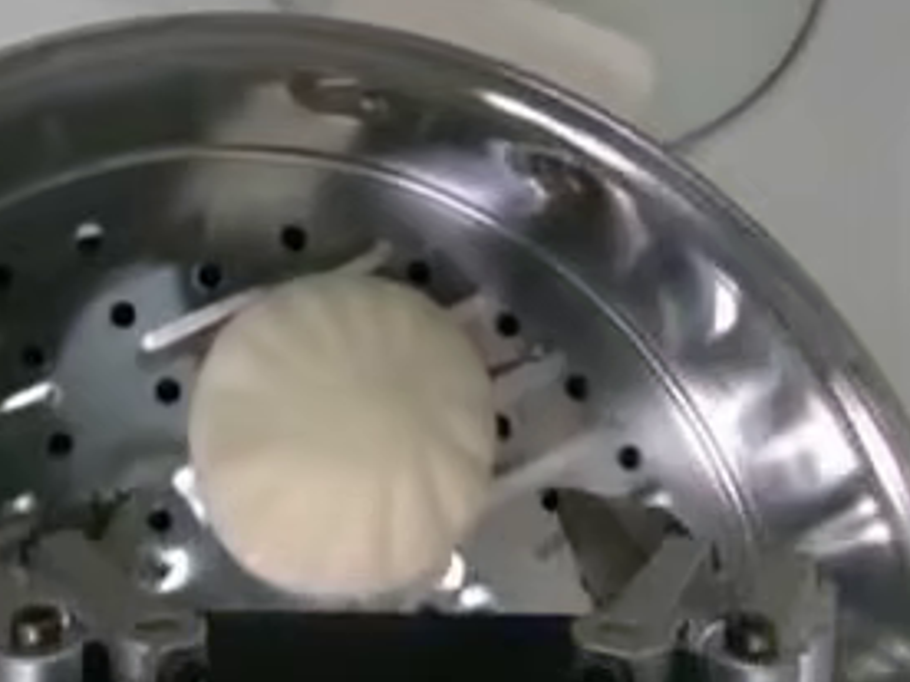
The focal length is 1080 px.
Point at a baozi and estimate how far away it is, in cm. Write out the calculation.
Pixel: (344, 436)
Edges: (189, 433), (496, 433)
Span in pixels = 496 - 189 = 307 px
Actual span ≈ 7.0 cm
Distance = focal length × actual span / span in pixels = 1080 × 7.0 / 307 = 24.6 cm
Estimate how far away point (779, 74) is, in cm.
48.5
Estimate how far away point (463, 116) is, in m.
0.24
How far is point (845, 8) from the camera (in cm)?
49.7
